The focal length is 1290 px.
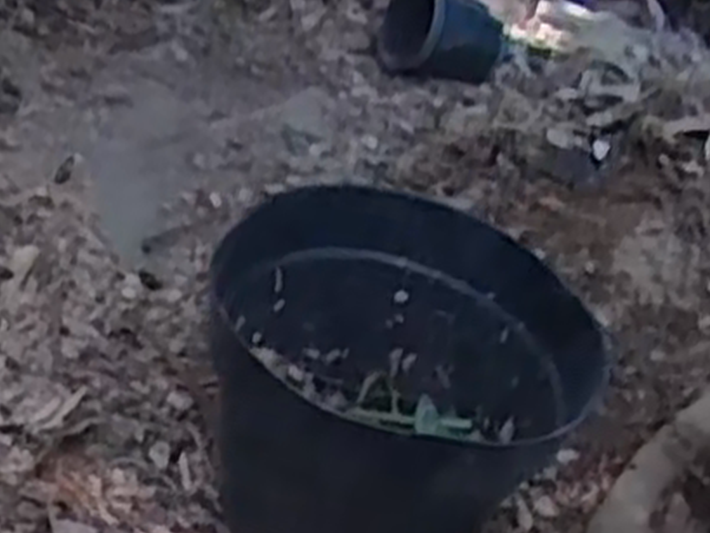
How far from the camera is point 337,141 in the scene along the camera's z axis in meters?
1.221

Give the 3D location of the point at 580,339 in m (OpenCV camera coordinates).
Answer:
(0.128, 0.041, 0.729)

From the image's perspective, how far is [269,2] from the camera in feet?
4.853

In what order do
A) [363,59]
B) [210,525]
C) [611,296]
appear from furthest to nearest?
[363,59] > [611,296] > [210,525]

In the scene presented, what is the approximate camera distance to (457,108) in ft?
4.225

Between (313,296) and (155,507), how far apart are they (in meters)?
0.166

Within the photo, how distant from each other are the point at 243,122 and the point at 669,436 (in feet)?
1.798

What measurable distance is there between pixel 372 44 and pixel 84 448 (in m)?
0.748

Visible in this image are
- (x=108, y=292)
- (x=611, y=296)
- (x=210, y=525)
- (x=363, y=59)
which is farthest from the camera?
(x=363, y=59)

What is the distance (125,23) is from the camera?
145.2 centimetres

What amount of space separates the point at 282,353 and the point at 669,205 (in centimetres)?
51.6

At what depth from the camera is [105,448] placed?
0.755m

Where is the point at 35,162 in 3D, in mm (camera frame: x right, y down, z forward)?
(-263, -85, 1083)

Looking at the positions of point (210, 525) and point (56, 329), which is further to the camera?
point (56, 329)

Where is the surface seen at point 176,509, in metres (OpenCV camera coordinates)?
(-0.104, 0.141, 0.744)

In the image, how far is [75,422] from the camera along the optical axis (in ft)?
2.498

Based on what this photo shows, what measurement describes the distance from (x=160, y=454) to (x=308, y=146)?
501mm

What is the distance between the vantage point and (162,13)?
1.477m

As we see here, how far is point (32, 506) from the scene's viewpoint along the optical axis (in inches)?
26.25

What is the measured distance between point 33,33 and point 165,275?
0.495m

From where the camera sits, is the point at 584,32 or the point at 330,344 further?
the point at 584,32

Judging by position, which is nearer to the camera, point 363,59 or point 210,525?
point 210,525

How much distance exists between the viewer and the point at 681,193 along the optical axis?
120.8cm
